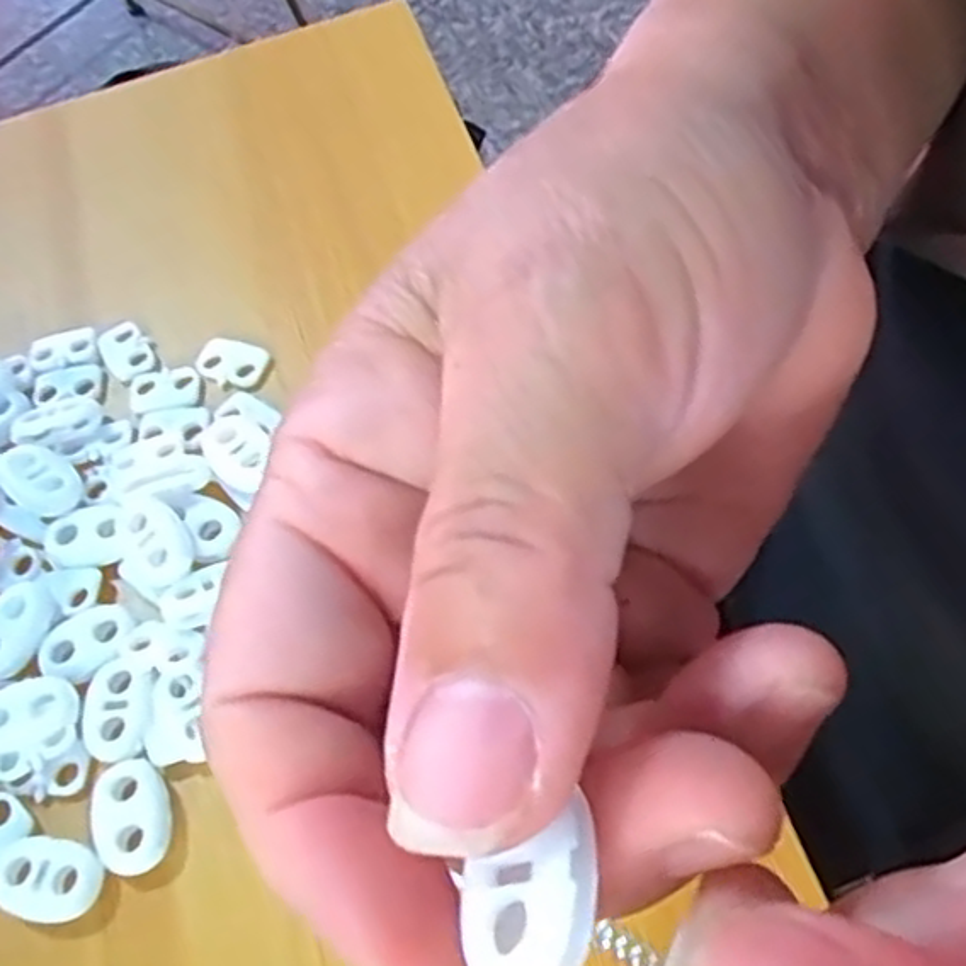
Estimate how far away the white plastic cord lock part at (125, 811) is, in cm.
19.8
